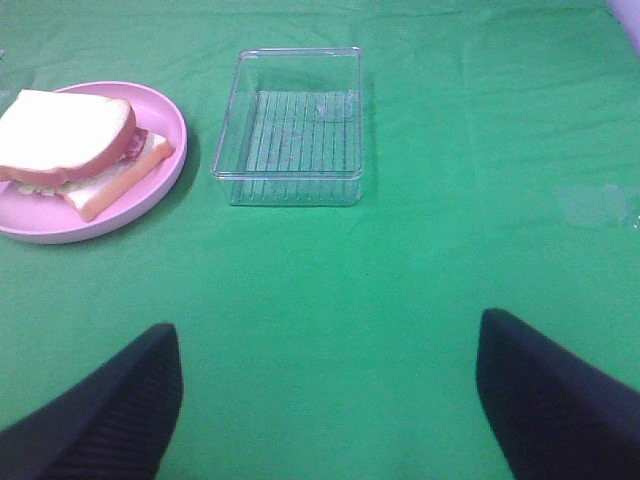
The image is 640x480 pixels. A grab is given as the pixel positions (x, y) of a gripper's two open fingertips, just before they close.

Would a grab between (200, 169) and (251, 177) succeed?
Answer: No

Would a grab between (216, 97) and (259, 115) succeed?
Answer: Yes

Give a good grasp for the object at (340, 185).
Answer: [[217, 131], [246, 139]]

